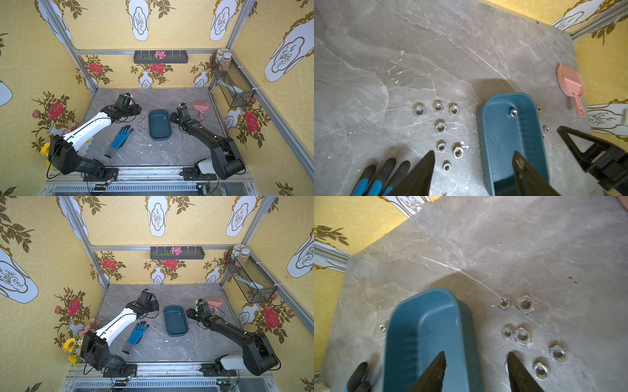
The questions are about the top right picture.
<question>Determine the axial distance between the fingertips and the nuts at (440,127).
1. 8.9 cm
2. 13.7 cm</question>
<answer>2.</answer>
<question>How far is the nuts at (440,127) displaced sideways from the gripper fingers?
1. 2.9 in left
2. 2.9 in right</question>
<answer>1.</answer>
